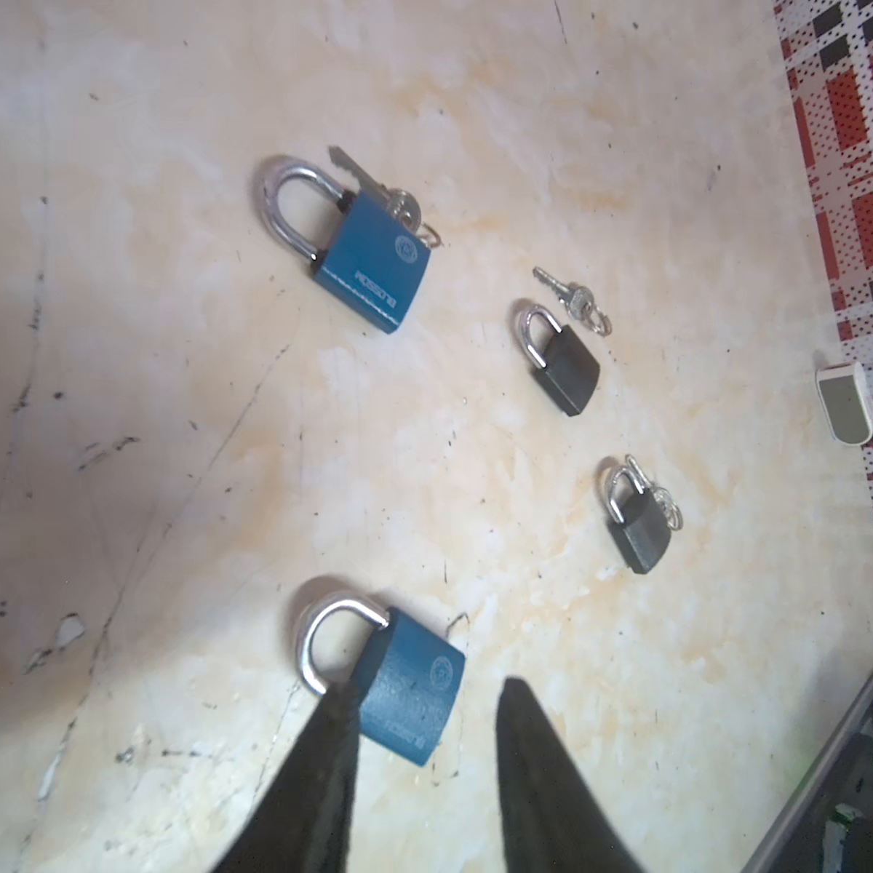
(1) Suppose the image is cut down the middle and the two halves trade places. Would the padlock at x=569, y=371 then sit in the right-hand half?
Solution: No
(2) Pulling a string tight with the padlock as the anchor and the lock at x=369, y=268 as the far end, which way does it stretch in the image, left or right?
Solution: Left
